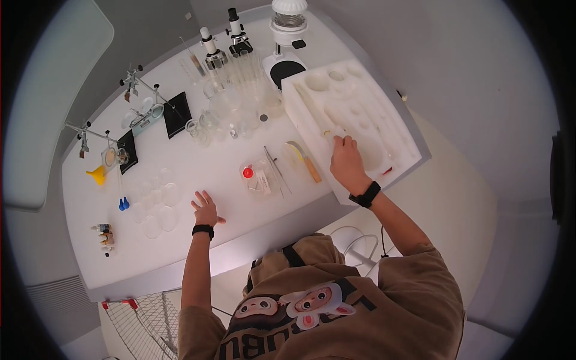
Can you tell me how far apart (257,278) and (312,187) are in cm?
35.0

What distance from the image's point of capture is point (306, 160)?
2.095ft

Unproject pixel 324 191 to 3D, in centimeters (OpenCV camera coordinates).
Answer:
(14.1, 4.3, 62.7)

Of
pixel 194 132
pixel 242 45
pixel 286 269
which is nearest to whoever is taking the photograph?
pixel 286 269

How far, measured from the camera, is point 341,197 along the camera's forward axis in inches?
24.69

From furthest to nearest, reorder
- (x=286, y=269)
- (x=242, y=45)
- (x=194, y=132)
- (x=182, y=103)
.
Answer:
(x=182, y=103)
(x=242, y=45)
(x=194, y=132)
(x=286, y=269)

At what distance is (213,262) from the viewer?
0.590 m

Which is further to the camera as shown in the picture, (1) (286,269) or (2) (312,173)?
(2) (312,173)

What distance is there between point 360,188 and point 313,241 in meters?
0.236

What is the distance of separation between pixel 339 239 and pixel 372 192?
1.029m

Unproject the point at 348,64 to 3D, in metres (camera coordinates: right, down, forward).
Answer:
(0.238, -0.421, 0.553)

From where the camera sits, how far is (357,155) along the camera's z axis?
0.413 meters

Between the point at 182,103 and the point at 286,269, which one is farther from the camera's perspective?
the point at 182,103

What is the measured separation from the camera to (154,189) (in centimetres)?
60.7

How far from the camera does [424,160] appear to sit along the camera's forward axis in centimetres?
68.0

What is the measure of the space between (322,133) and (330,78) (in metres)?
0.221

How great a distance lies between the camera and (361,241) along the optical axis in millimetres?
1330

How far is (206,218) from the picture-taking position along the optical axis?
49.5cm

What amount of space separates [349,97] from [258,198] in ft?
1.485

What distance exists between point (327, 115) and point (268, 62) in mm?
388

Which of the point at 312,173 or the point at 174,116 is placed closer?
the point at 312,173

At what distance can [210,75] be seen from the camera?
65.6 cm

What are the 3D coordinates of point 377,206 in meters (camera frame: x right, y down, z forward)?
(0.197, 0.058, 0.350)
